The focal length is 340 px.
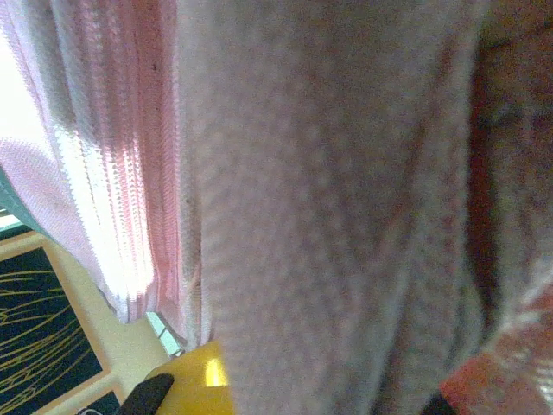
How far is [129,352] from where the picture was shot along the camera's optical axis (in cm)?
71.9

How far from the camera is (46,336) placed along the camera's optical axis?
67.8 centimetres

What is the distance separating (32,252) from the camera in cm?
74.5

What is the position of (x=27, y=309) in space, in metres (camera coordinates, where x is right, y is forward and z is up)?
(-0.508, 0.689, -0.200)

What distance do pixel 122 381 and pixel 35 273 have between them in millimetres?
297

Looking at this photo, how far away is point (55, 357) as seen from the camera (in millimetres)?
667

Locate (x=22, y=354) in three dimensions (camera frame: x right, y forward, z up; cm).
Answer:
(-48.9, 64.9, -27.6)

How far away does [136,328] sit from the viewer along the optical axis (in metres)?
0.746

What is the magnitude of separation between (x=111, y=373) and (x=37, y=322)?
182mm

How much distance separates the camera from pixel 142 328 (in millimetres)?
750

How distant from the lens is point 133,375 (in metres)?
0.701

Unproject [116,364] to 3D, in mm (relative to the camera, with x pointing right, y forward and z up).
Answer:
(-331, 700, -317)

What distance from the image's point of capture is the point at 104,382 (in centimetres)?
67.6

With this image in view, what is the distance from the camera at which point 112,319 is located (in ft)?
2.420
